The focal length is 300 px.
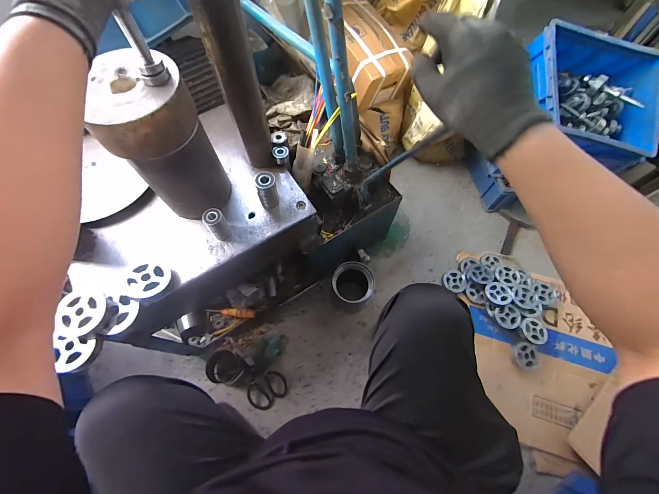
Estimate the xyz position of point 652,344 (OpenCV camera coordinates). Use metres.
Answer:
(0.284, 0.086, 0.263)

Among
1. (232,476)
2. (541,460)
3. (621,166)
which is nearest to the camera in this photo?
(232,476)

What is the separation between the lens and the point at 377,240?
1.058 meters

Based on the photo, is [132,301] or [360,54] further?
[360,54]

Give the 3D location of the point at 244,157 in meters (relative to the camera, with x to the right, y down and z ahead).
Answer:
(-0.190, -0.203, 0.674)

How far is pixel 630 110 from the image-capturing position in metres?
0.914

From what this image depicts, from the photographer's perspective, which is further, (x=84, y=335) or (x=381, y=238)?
(x=381, y=238)

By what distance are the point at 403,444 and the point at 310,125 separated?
62.8 centimetres

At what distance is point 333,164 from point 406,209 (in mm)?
491

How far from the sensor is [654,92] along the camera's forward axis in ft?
2.811

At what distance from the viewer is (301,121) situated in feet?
2.656

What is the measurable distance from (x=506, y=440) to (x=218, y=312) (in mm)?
803

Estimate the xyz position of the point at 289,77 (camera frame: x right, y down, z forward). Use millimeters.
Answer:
(-125, -537, 944)

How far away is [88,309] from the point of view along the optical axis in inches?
19.58

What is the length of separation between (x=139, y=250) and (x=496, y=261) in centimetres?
106.2

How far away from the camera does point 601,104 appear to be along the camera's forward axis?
86.0 cm

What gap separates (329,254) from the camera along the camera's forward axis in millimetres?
929

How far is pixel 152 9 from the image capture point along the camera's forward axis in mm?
596

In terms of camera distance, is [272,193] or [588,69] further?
[588,69]

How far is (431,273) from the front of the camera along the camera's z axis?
1.053m

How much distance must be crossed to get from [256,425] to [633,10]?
1.767m

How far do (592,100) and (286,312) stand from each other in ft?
3.648

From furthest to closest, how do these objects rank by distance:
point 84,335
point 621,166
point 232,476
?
point 621,166 > point 84,335 > point 232,476
